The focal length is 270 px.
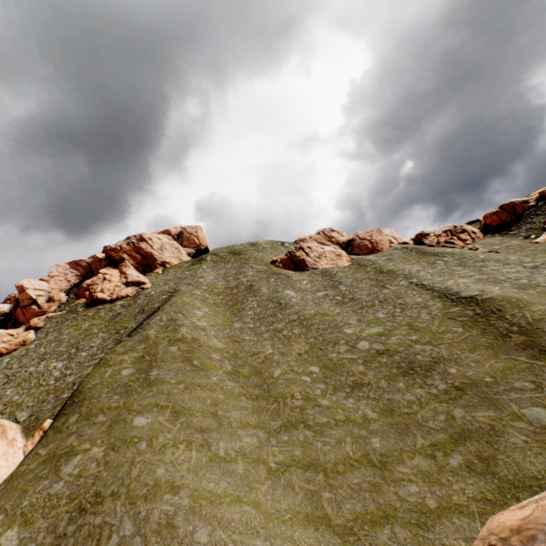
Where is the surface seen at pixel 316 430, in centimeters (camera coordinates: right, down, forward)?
(299, 1073, 1861)

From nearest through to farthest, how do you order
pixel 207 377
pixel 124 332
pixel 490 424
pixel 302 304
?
pixel 490 424 < pixel 207 377 < pixel 302 304 < pixel 124 332

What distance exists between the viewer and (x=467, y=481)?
13.6 meters

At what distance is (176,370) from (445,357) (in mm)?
23085

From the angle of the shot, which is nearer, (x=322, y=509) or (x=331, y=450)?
(x=322, y=509)

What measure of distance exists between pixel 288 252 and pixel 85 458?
161 feet

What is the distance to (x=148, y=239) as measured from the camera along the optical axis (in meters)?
68.3

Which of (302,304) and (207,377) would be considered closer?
(207,377)

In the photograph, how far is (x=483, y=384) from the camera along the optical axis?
732 inches

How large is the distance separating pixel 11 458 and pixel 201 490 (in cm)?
1649

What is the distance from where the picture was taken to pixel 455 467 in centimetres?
1441

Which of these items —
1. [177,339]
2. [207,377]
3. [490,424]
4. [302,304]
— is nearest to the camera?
[490,424]

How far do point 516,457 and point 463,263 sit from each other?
3140cm

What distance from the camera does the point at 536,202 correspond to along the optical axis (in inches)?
2052

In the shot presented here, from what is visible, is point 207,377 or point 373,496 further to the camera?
point 207,377

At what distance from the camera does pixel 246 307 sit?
4144 centimetres

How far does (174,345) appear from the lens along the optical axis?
93.5 feet

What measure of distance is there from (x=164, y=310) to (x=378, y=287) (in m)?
30.2

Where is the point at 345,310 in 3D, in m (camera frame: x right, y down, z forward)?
(9.43, 4.80, 35.28)

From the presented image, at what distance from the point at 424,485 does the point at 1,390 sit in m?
47.8

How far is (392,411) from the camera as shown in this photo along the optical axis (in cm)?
1897

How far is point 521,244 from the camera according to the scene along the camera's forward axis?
143 feet

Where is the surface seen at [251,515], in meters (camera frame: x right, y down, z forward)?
(-0.99, 11.04, 12.41)
